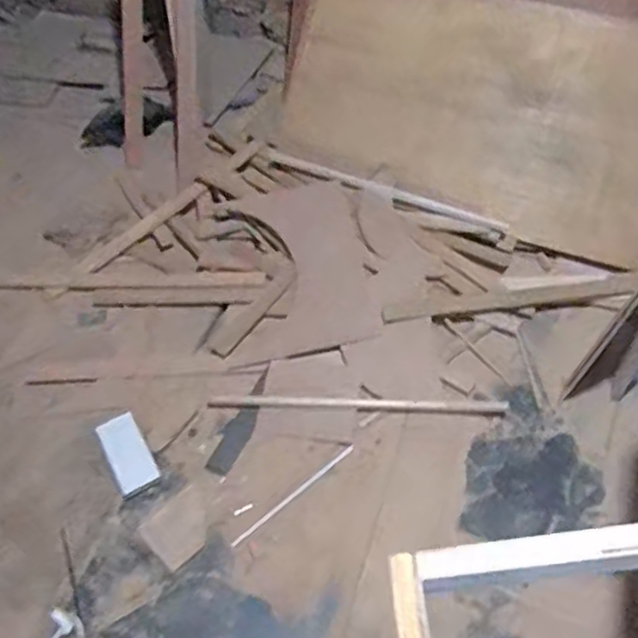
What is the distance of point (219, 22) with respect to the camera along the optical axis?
2.598 meters

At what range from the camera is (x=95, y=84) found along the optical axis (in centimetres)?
263.9

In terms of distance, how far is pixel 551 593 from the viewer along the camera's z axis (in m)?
1.396

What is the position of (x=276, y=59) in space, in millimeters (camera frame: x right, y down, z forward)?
(-151, -953, 2595)

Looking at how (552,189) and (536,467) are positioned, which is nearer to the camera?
(536,467)

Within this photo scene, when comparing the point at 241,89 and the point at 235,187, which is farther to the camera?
the point at 241,89

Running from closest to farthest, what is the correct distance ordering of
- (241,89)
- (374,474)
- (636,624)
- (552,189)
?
(636,624)
(374,474)
(552,189)
(241,89)

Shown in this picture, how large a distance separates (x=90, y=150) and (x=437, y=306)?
4.486 feet

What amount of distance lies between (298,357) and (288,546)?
496 mm

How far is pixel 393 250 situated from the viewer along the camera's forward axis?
1.959m

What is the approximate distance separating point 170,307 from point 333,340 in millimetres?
466

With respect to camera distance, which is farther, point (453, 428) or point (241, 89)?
point (241, 89)

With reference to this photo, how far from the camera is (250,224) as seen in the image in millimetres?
2061

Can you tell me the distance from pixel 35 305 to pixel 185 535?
844 mm

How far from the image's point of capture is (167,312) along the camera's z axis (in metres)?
1.927

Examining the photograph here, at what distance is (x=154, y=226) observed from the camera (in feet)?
6.999

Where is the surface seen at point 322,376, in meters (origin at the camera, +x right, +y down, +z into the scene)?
(0.010, 0.150, 1.773)

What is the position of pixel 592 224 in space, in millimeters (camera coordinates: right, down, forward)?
(834, -289, 2040)

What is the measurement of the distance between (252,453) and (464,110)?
1355mm

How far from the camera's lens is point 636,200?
1972 mm

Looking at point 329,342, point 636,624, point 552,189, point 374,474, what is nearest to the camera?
point 636,624

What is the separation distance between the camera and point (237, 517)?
157.0cm

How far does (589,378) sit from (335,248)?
0.792 metres
